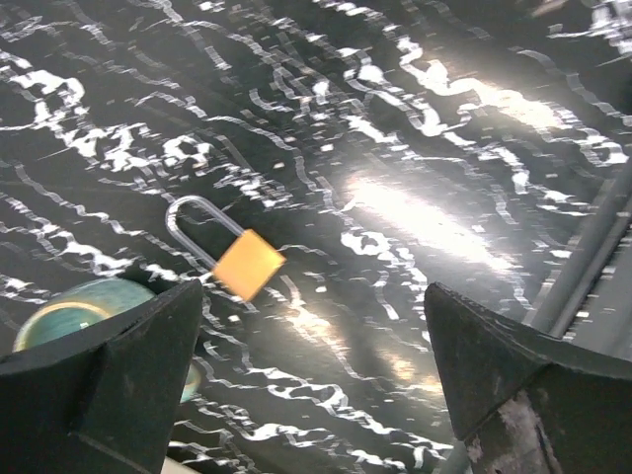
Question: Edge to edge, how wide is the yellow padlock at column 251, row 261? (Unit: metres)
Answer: Approximately 0.049m.

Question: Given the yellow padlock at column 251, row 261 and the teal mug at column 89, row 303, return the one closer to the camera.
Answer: I'd say the teal mug.

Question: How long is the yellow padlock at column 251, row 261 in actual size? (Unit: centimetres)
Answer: It's about 12.0cm long.

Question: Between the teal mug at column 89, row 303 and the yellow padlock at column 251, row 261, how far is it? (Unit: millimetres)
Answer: Approximately 135mm.

